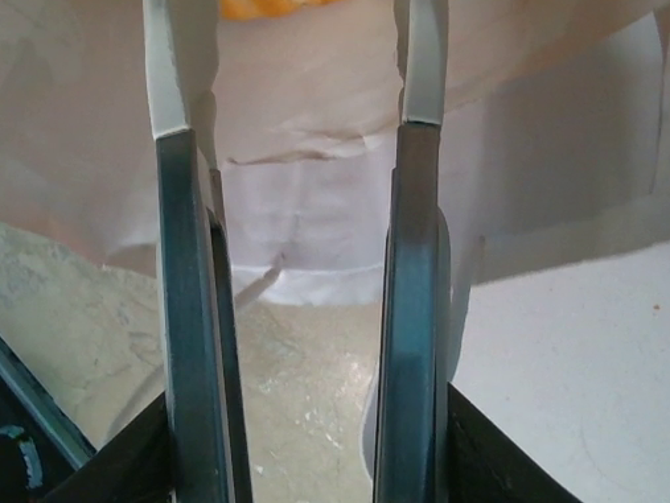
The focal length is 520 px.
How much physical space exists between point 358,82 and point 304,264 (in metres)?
0.093

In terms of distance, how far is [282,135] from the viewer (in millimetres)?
255

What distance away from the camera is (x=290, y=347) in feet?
0.928

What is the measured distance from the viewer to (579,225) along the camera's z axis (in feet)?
0.680

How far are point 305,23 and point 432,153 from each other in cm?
18.0

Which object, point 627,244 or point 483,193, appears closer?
point 627,244

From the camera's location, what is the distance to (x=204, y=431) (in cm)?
7.4

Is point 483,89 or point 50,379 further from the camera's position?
point 50,379

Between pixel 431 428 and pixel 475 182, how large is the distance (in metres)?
0.163

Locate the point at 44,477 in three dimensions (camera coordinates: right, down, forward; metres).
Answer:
(-0.227, 0.177, 0.395)

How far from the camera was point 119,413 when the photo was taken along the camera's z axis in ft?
1.178

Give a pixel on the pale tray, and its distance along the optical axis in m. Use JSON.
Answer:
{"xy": [592, 353], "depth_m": 0.208}

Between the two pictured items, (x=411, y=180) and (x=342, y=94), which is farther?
(x=342, y=94)

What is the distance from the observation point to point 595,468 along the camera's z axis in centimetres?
21.0

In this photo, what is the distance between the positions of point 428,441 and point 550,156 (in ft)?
0.539

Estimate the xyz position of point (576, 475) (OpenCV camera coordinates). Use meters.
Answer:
(0.095, 0.089, 0.213)

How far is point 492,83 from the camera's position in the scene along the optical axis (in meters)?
0.214

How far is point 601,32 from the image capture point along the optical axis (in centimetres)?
19.4
